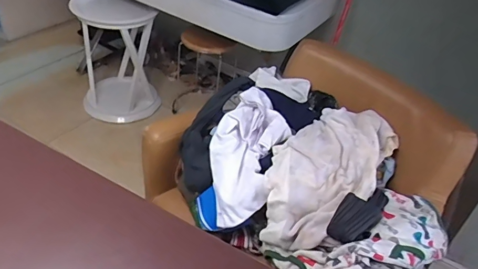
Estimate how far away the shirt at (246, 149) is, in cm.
102.8
